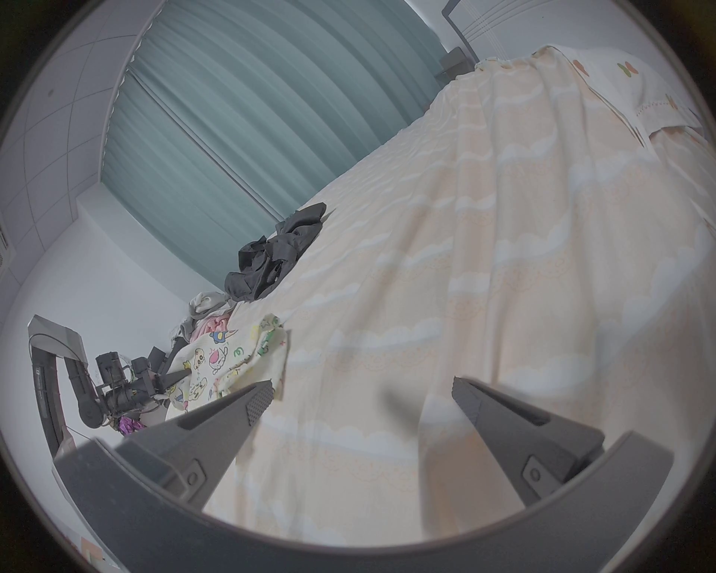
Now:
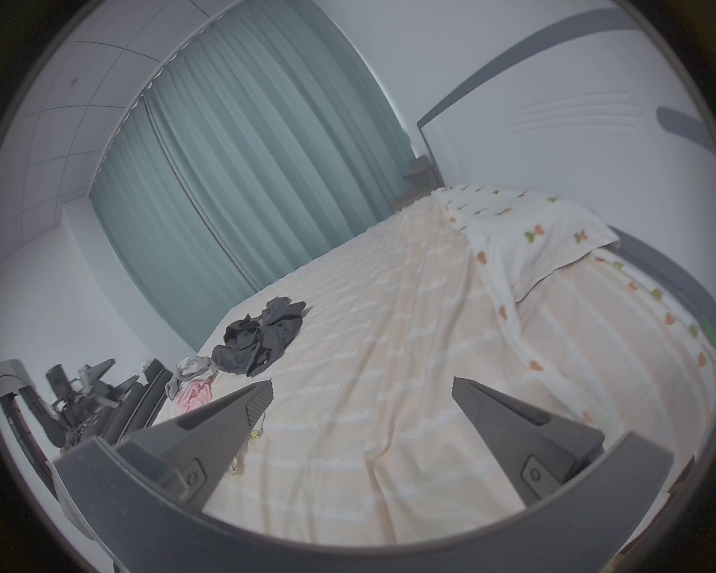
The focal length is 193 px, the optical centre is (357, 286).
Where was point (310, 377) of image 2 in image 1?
[323, 281]
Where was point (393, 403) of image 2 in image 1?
[488, 296]
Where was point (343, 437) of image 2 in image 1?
[371, 379]
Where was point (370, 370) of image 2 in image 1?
[423, 248]
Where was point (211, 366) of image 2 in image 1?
[229, 301]
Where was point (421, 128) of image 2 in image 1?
[448, 15]
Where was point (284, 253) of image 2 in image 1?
[305, 176]
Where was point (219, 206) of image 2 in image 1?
[229, 141]
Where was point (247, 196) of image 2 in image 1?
[256, 123]
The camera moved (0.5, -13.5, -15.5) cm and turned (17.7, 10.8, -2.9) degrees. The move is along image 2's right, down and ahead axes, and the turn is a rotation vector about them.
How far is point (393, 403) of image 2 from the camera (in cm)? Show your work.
In image 1: (488, 296)
Lens distortion: too large to triangulate
Estimated depth ≈ 26.9 cm
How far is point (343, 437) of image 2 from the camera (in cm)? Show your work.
In image 1: (371, 379)
Lens distortion: too large to triangulate
Estimated depth ≈ 25.9 cm
